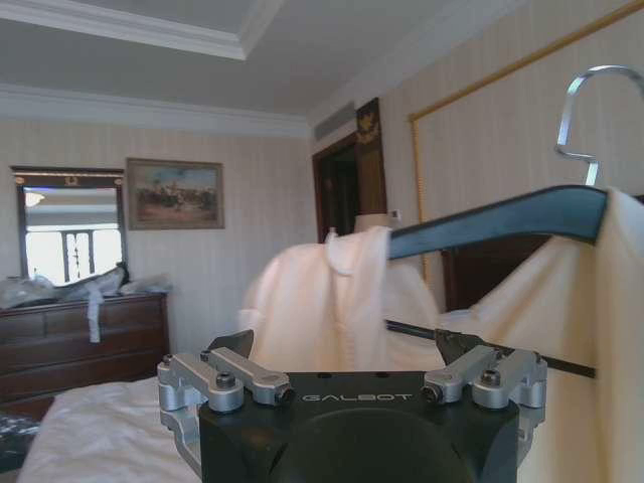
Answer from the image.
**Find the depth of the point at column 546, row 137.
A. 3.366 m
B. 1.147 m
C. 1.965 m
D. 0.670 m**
C. 1.965 m

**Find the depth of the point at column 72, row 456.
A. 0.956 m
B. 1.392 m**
A. 0.956 m

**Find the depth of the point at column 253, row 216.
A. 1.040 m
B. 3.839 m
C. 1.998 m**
B. 3.839 m

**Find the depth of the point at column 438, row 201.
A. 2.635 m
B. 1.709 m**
A. 2.635 m

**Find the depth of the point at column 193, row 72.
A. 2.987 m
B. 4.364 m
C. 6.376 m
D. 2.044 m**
A. 2.987 m

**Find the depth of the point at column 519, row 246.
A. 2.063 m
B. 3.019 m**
A. 2.063 m

